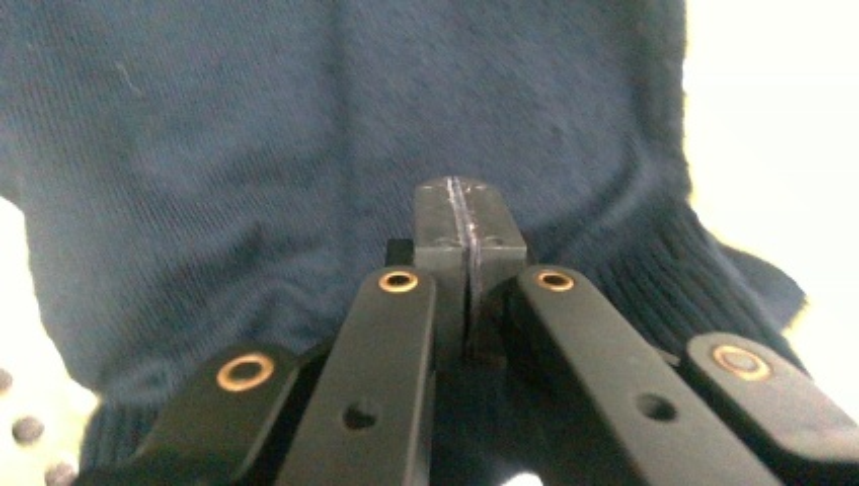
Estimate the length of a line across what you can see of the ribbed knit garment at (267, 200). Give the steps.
True span ≈ 20.1 cm
Endpoints: (28, 237), (681, 138)
Span in the image = √((681 − 28)² + (237 − 138)²) = 660 px
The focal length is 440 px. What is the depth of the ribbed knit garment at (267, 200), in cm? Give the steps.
Depth = focal length × true span / span in the image = 440 × 20.1 / 660 = 13.4 cm
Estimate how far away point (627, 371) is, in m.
0.06
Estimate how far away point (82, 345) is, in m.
0.13
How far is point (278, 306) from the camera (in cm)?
13.7
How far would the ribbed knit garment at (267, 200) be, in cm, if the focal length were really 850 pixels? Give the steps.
Depth = focal length × true span / span in the image = 850 × 20.1 / 660 = 25.9 cm
